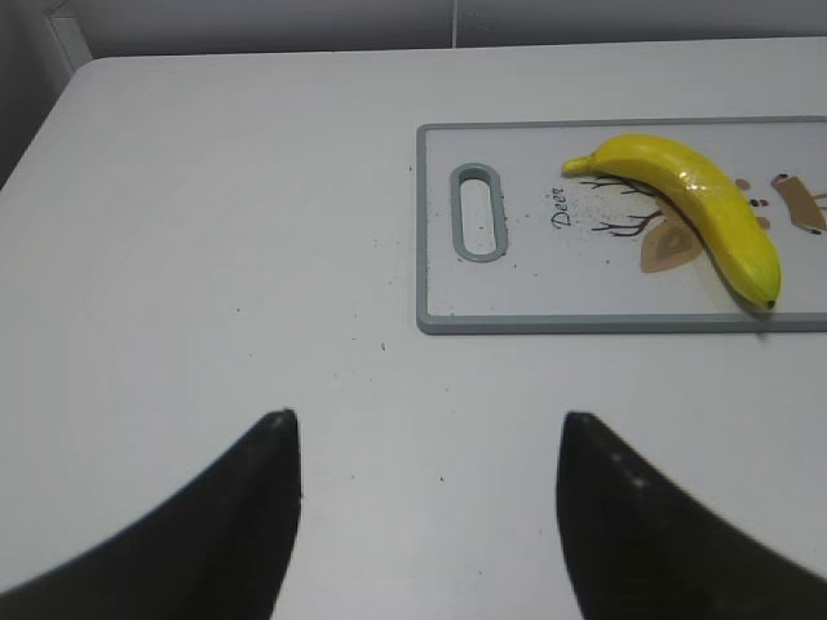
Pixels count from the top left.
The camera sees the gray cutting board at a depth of 45.2 centimeters.
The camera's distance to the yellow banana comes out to 43.6 centimeters.
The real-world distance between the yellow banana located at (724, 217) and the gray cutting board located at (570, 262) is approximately 10.6 centimeters.
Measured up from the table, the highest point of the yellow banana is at 3.9 centimeters.
